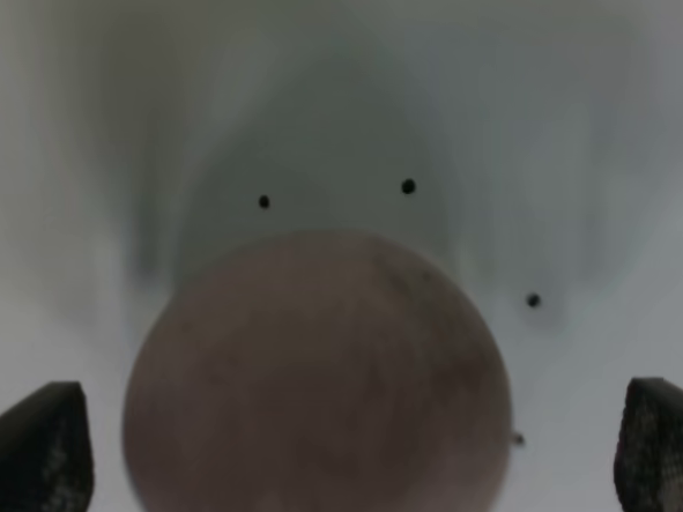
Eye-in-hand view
The distance from the camera to the point at (559, 247) is 14.1 cm.
The point at (203, 120) sits 13.8 cm from the camera.
The direct distance between the point at (559, 247) and the point at (303, 76) works out to 6.1 cm.
In camera coordinates, the point at (27, 365) has a depth of 14.3 cm.
